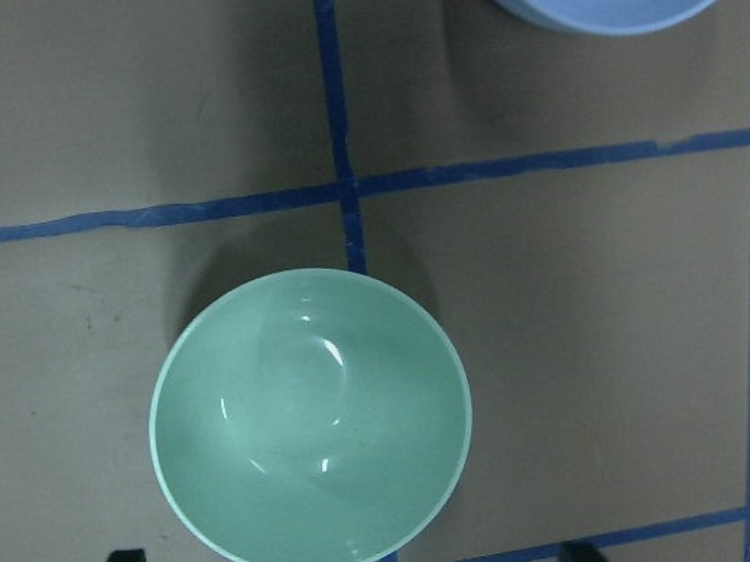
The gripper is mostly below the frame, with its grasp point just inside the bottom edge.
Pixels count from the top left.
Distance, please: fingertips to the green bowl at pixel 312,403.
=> ~210 millimetres
